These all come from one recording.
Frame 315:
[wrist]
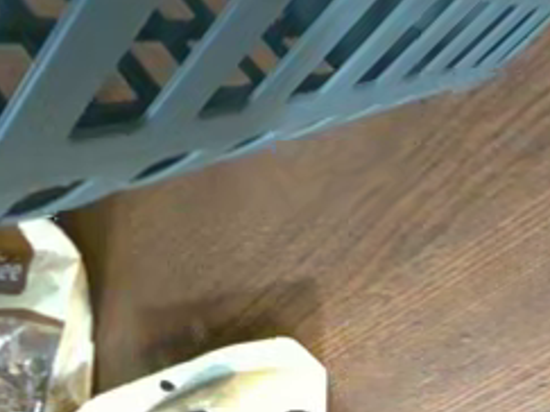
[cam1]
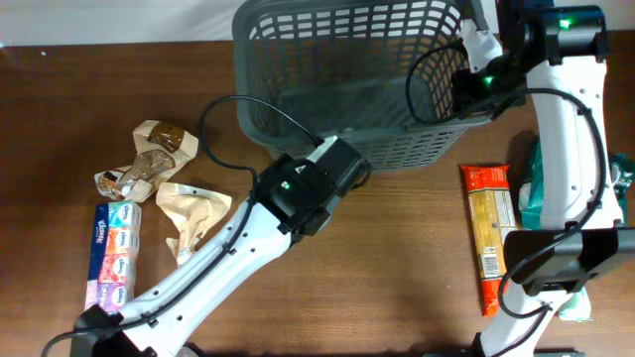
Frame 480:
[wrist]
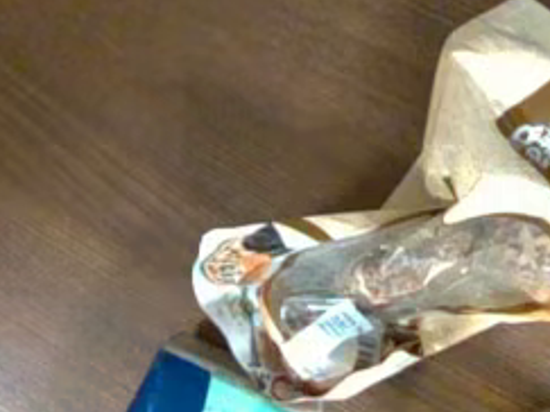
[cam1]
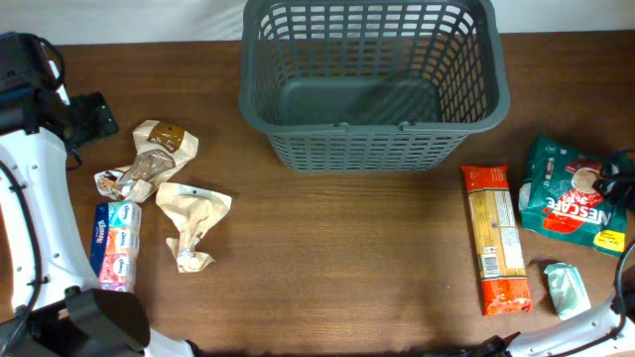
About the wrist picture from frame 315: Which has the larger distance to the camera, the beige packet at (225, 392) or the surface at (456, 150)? the beige packet at (225, 392)
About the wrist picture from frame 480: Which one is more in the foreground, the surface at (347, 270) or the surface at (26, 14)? the surface at (347, 270)
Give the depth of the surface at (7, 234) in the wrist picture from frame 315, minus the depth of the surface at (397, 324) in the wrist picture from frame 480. 9.0 cm
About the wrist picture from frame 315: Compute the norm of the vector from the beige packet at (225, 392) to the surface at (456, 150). approx. 15.0 cm
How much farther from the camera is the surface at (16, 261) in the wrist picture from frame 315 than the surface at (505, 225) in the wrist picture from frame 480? 11.3 cm
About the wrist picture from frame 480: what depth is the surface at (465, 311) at approx. 31.5 cm
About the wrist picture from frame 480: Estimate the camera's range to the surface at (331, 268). approx. 30.7 cm
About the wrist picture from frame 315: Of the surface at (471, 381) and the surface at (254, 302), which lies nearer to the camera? the surface at (471, 381)
